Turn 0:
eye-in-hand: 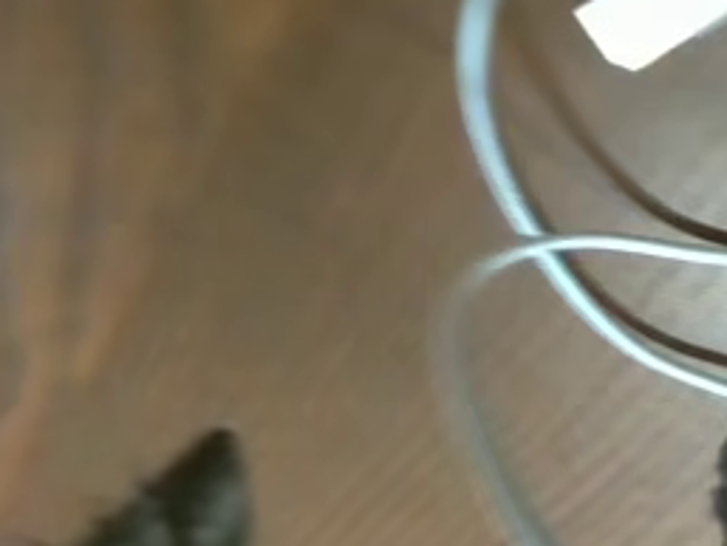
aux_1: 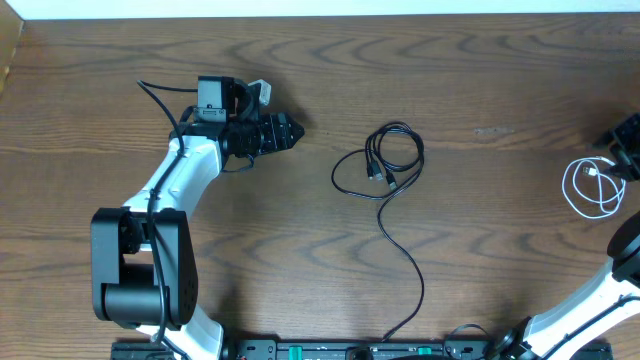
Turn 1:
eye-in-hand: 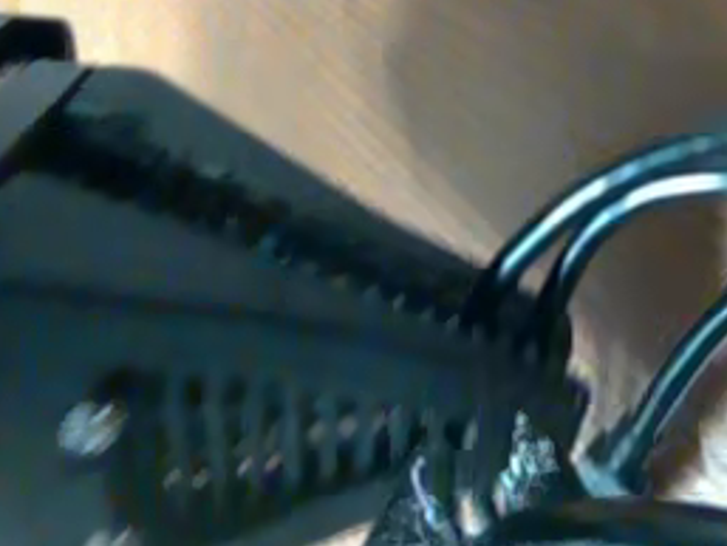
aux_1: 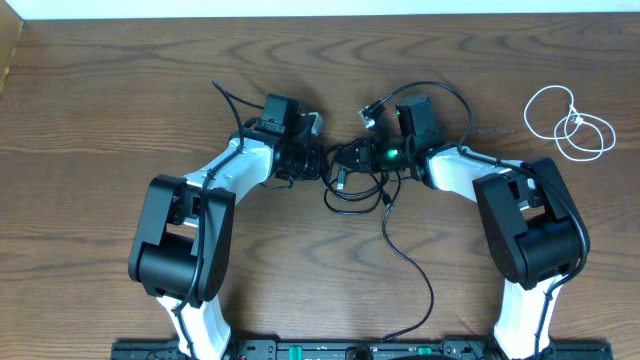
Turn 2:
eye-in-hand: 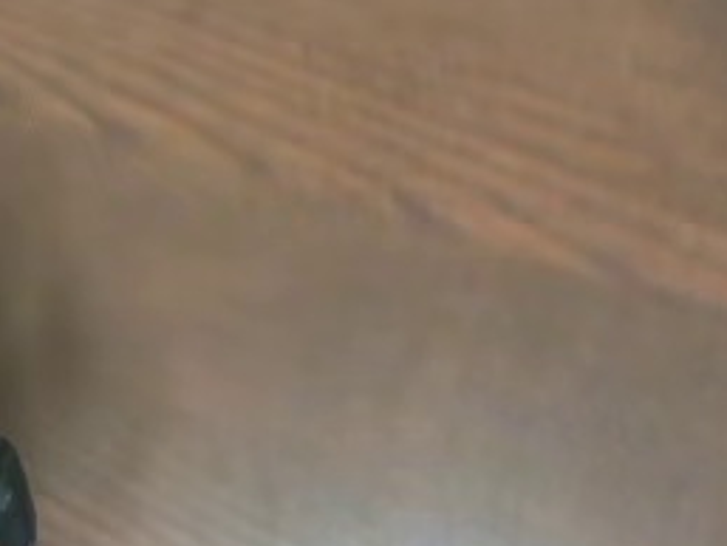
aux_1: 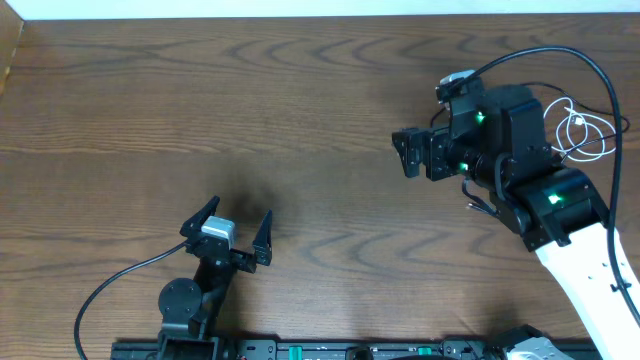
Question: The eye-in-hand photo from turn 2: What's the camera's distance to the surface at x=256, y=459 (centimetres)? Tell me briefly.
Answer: 39.7cm or so.

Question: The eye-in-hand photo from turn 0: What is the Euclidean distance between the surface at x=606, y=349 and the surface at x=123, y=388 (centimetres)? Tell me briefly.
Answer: About 13.0cm, straight-line.

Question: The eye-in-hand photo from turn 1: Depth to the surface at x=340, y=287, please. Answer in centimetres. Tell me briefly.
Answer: That's 12.0cm.

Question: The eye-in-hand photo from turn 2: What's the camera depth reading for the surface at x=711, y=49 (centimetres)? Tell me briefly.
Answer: It's 37.4cm away.

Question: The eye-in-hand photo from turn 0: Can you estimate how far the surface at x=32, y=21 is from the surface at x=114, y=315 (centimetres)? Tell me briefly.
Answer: Straight line: 7.6cm.

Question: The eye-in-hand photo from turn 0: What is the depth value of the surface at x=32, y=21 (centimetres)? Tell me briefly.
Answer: Depth: 19.0cm.

